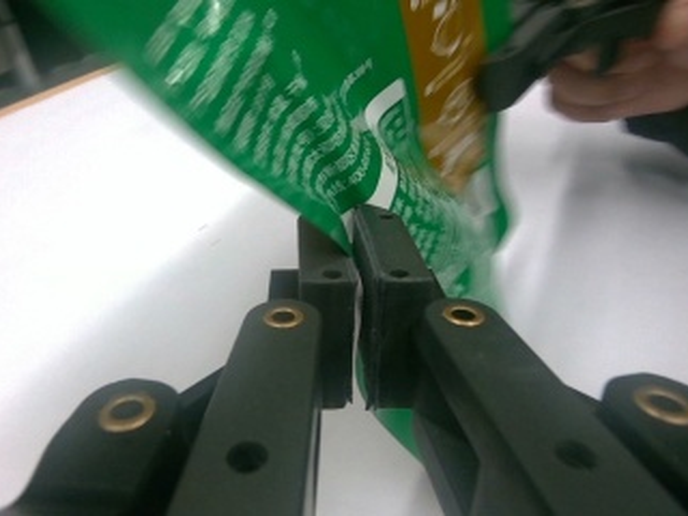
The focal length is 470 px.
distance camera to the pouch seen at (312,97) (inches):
4.4
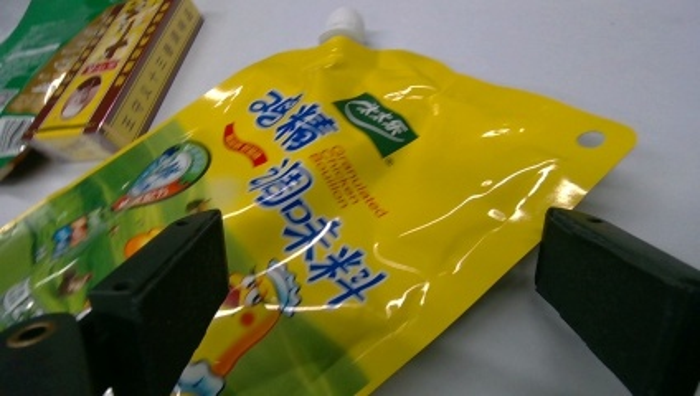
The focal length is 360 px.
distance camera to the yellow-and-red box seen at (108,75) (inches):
7.9
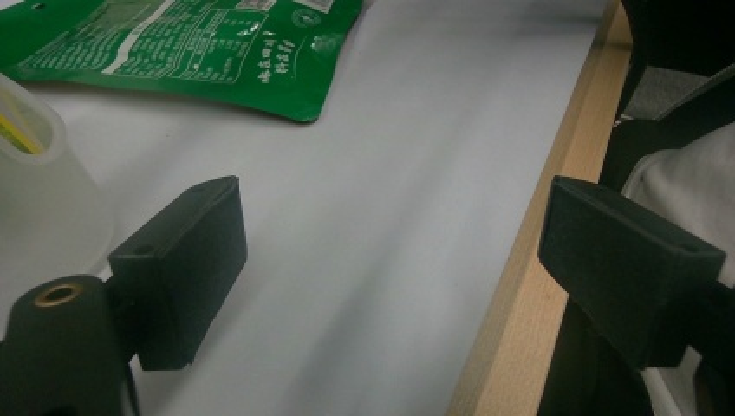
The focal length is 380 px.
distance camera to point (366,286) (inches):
5.5
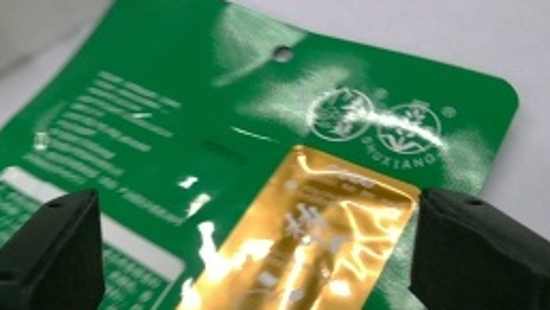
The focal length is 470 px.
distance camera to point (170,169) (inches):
6.1
